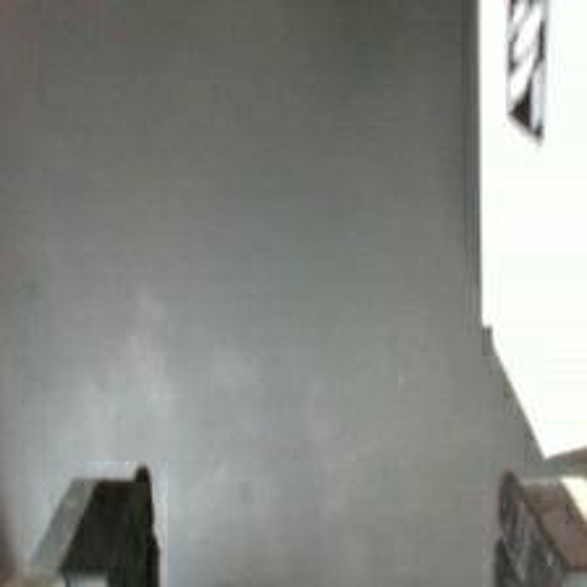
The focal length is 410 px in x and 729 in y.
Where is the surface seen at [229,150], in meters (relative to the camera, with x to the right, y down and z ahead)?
(-0.022, -0.025, 0.133)

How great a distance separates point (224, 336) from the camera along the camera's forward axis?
0.15 meters

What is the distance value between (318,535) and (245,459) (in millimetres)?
35

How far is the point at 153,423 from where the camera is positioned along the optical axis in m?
0.16

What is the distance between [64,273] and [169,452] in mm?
52

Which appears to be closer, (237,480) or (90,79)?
(90,79)

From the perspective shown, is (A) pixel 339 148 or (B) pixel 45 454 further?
(B) pixel 45 454

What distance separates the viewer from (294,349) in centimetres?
14.9

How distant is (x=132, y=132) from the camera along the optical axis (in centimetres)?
13.2

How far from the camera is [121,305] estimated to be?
0.15 m

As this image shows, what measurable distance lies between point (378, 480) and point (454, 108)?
3.24 inches

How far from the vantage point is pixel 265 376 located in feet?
0.50

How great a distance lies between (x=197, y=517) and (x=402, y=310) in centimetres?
9.3

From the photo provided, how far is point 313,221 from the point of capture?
0.454 ft

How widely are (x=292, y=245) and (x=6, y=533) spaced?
0.14 meters

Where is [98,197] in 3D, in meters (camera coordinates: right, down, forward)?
(-0.066, -0.017, 0.138)

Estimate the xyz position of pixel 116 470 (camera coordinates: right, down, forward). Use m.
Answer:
(-0.071, 0.040, 0.162)

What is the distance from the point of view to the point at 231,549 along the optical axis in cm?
17.0

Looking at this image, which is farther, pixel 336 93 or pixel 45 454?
pixel 45 454

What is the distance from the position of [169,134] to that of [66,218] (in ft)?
0.13

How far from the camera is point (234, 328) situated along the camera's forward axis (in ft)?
0.48
